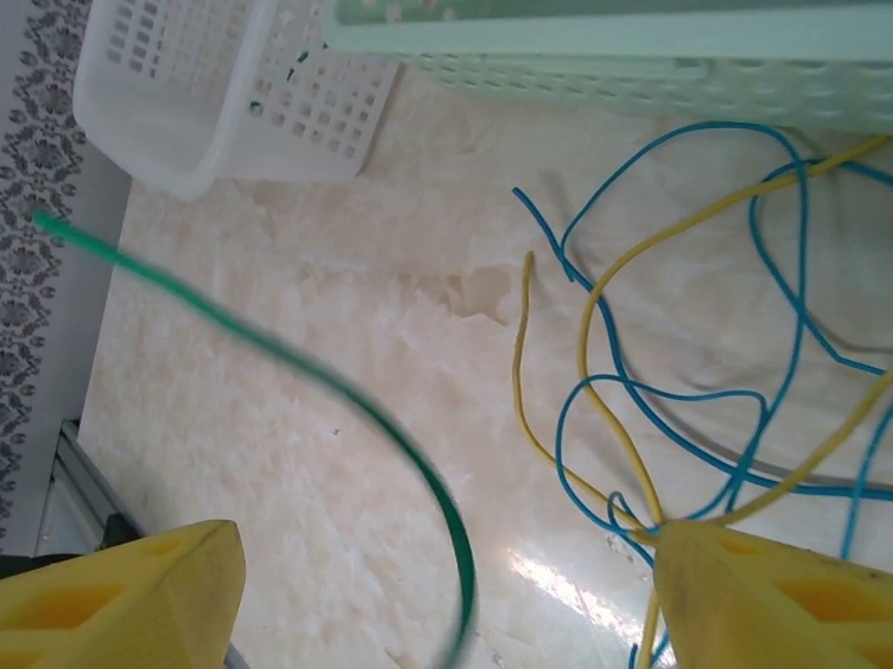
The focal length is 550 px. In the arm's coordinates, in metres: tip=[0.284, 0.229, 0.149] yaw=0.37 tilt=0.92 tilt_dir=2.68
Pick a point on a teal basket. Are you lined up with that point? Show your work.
Teal basket: pixel (723, 73)
Going straight down, the gripper lands at: (701, 490)
Offset right in the picture: about 0.031 m
Offset up in the picture: about 0.124 m
Picture right, in the arm's axes = (cos(yaw), sin(yaw)) = (cos(0.37), sin(0.37)) = (0.932, 0.362)
Picture up, in the arm's axes = (-sin(yaw), cos(yaw)) = (-0.362, 0.932)
Move = offset right * picture right + offset up * picture up = 0.031 * (0.932, 0.362) + 0.124 * (-0.362, 0.932) = (-0.016, 0.127) m
Goal = tip + move = (0.284, 0.229) + (-0.016, 0.127) = (0.268, 0.356) m
Length of the move = sqrt((-0.016)^2 + 0.127^2) = 0.128 m
Lined up (within 0.02 m)? 0.128 >= 0.02, so no
